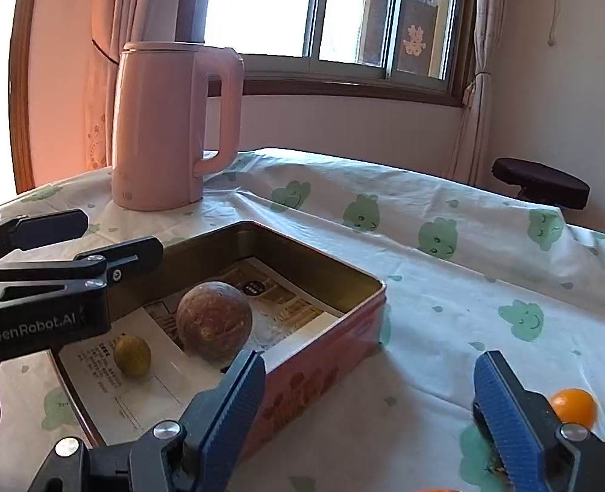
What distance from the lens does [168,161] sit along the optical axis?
1.461 ft

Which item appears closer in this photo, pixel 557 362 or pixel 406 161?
pixel 557 362

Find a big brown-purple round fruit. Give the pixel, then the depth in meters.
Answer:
(213,320), 0.210 meters

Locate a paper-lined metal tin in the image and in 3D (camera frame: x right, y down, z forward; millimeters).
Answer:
(328, 362), at (13, 66, 202)

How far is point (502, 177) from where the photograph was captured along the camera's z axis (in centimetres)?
180.2

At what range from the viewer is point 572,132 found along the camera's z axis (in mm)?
1819

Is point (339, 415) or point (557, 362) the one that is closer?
point (339, 415)

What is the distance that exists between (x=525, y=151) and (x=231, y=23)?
199.5 cm

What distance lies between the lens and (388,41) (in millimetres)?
1668

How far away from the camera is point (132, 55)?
15.14 inches

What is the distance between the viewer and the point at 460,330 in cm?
26.5

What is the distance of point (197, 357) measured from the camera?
23.3 cm

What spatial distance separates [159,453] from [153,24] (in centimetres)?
115.5

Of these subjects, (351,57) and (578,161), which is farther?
(578,161)

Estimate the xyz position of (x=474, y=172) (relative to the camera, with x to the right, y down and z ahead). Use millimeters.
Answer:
(1101, -488, 2183)

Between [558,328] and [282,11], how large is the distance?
1.487 meters

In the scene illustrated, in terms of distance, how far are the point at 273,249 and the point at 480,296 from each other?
192mm

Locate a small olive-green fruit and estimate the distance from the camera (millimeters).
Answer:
(132, 354), 204 millimeters

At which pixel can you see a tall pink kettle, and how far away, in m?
[165,127], 0.427 m

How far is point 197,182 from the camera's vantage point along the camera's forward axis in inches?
19.14

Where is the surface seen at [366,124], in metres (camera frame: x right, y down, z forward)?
(0.291, -0.580, 1.678)
